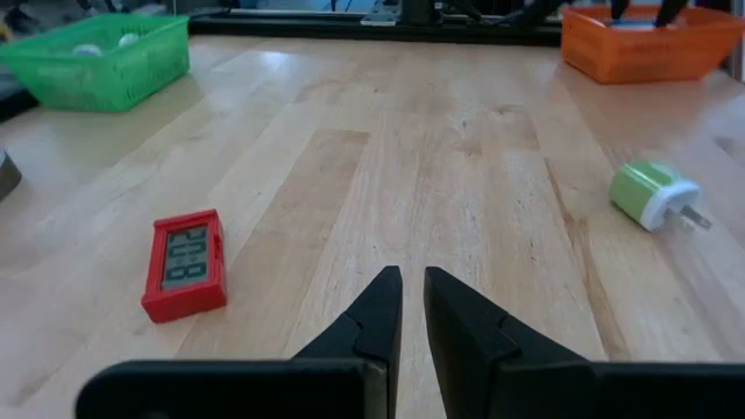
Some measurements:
If the green charger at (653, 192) is the target, is a leftward correction in the camera view the wrong move?
yes

From the camera's view, which side of the gripper is the green charger not on, right or left?
left

